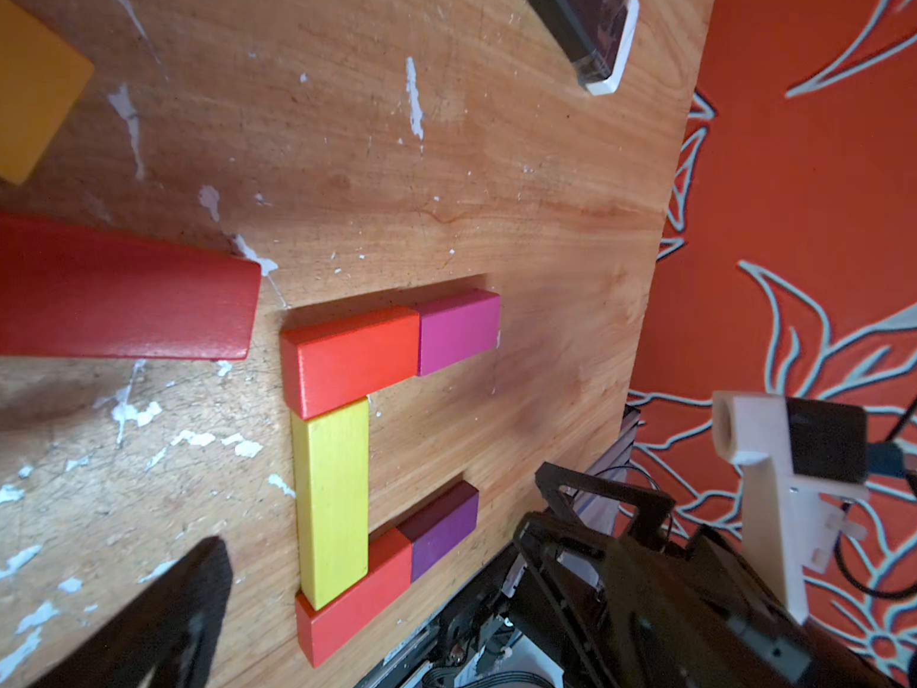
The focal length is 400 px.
1. distance camera the small red block at (72, 290)
Give it in mm. Return JSON.
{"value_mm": 92}
2. distance camera the purple block at (457, 320)
Give it in mm. Return JSON.
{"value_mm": 194}
3. For a 20 mm opening, is the purple block at (457, 320) narrow enough? Return JSON.
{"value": false}
4. I need the actual distance from the purple block at (457, 320) to the small red block at (72, 290), not the on-screen one. Give it in mm. Return JSON.
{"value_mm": 143}
